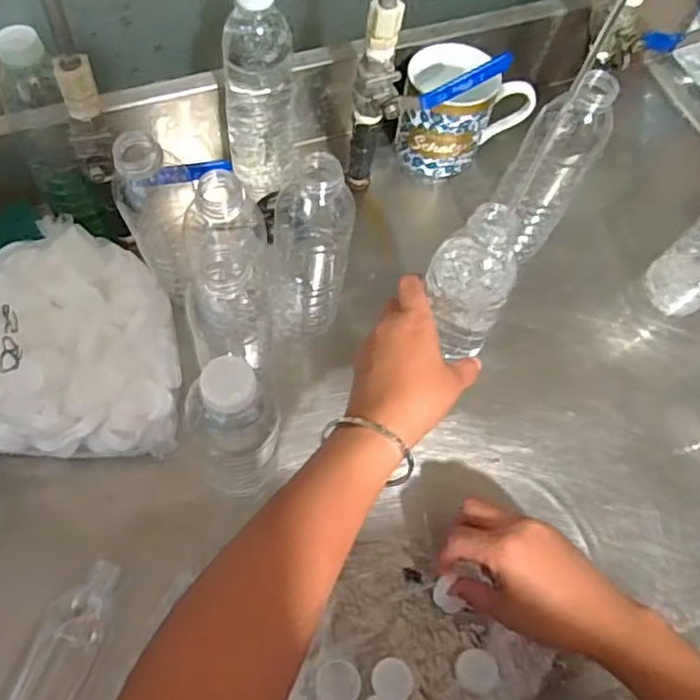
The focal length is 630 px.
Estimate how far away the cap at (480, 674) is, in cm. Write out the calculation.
Edge pixels: (477, 648), (477, 696)
True size ≈ 3.5 cm
Size in the image = 696 − 648 = 48 px
Depth = focal length × true size ÷ size in the image = 630 × 3.5 ÷ 48 = 45.9 cm
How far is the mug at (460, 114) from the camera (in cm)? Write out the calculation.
Edge pixels: (399, 114), (532, 114)
True size ≈ 13.7 cm
Size in the image = 532 − 399 = 133 px
Depth = focal length × true size ÷ size in the image = 630 × 13.7 ÷ 133 = 64.9 cm
